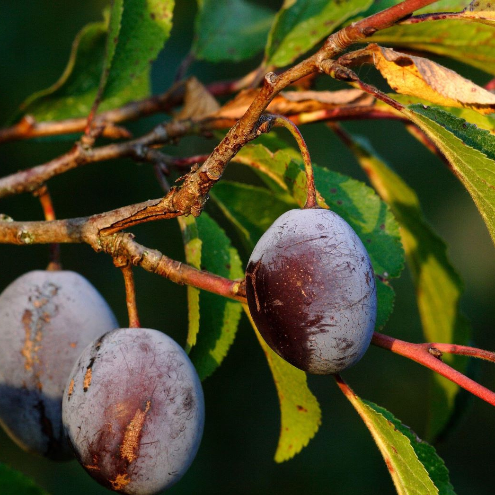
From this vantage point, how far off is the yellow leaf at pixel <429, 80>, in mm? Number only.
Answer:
203
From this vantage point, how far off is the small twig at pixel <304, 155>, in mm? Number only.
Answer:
223
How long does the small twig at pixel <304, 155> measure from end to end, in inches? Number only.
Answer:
0.9
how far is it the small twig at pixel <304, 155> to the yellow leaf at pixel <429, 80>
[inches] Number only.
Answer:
1.4
